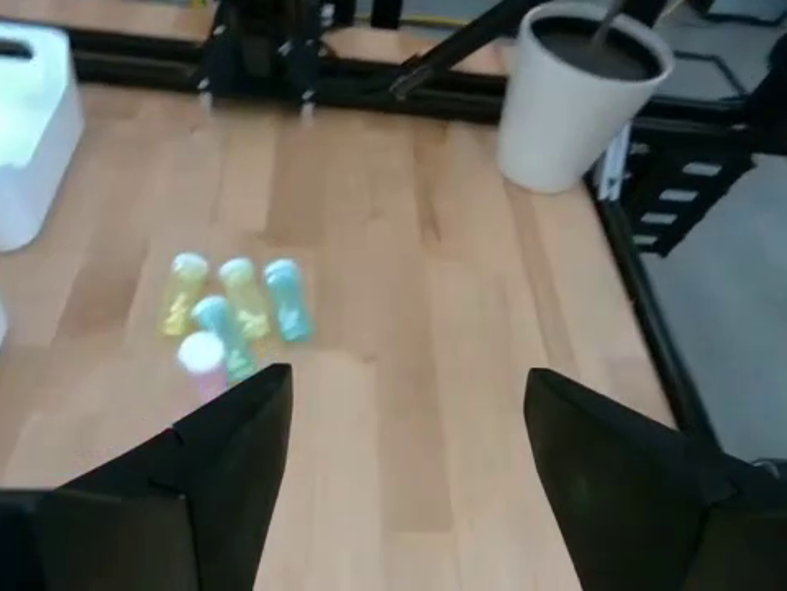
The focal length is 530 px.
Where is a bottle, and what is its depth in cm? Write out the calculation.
Pixel: (282, 276)
Opposite edges: (278, 260), (301, 340)
Apparent span = √((301 - 278)² + (340 - 260)²) = 83 px
Actual span ≈ 6.6 cm
Distance = focal length × actual span / apparent span = 530 × 6.6 / 83 = 42.1 cm
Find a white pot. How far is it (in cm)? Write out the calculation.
Pixel: (571, 107)
Opposite edges: (517, 50), (614, 133)
Apparent span = √((614 - 517)² + (133 - 50)²) = 128 px
Actual span ≈ 11.8 cm
Distance = focal length × actual span / apparent span = 530 × 11.8 / 128 = 48.9 cm
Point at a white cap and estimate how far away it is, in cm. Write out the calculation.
Pixel: (202, 352)
Opposite edges: (186, 338), (217, 368)
Apparent span = √((217 - 186)² + (368 - 338)²) = 43 px
Actual span ≈ 2.7 cm
Distance = focal length × actual span / apparent span = 530 × 2.7 / 43 = 33.3 cm
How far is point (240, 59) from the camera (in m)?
0.542
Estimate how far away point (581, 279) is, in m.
0.488
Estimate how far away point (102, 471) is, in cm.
6.4
